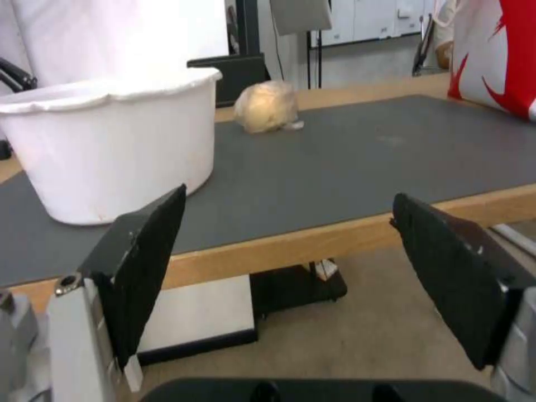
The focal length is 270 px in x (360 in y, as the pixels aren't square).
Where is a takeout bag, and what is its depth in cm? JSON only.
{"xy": [493, 56], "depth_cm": 43.3}
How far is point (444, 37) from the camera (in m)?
1.926
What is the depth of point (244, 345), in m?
1.167
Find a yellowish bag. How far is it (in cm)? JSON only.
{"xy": [267, 106], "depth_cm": 46.7}
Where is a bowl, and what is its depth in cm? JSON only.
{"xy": [114, 147], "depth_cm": 24.3}
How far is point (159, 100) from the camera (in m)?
0.246
